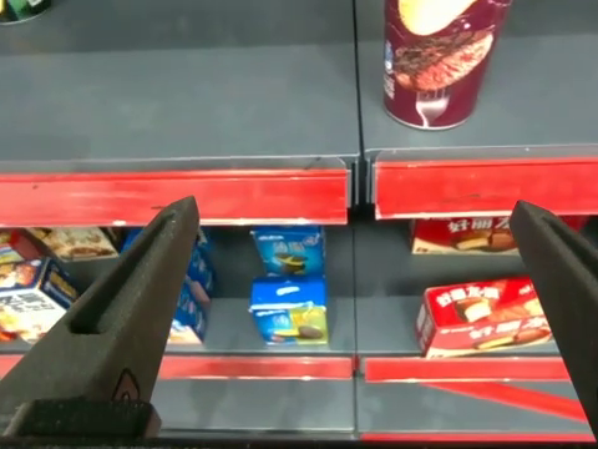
Of the spot at (459,124) and the spot at (192,291), the more distant from the viewpoint is the spot at (192,291).
Measured from the camera, the spot at (80,338) is 7.7 centimeters away.
In this image, the depth of the spot at (538,99) is roughly 27.9 centimeters.
The depth of the spot at (582,112) is 26.6 centimeters.
